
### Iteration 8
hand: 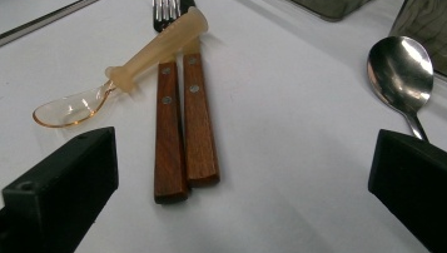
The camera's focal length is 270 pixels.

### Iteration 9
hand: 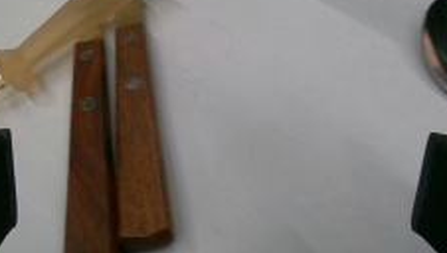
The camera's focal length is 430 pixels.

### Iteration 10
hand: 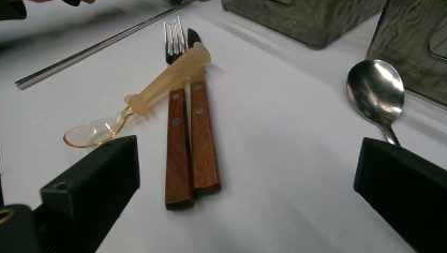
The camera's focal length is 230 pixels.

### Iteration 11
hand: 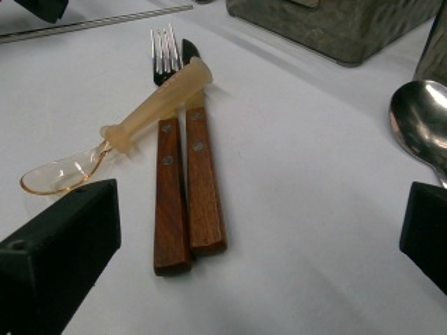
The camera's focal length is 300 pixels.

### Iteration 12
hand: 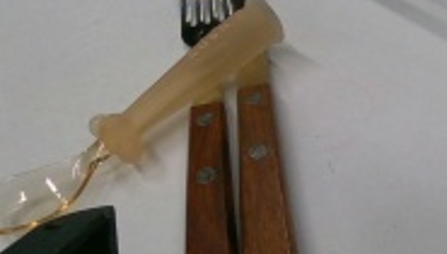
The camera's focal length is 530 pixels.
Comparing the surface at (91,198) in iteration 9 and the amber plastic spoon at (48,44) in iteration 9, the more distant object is the amber plastic spoon at (48,44) in iteration 9.
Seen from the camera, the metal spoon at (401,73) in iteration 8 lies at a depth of 16 cm.
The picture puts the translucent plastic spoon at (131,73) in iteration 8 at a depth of 18 cm.
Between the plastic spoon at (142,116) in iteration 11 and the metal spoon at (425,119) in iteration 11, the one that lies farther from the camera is the plastic spoon.
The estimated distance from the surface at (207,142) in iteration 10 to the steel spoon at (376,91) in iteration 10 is 12 cm.
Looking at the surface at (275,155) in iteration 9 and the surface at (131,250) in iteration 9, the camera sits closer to the surface at (131,250) in iteration 9.
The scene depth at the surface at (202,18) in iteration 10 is 29 cm.
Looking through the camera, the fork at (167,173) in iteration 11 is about 16 cm away.
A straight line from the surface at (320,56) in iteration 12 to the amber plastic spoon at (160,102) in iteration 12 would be 7 cm long.
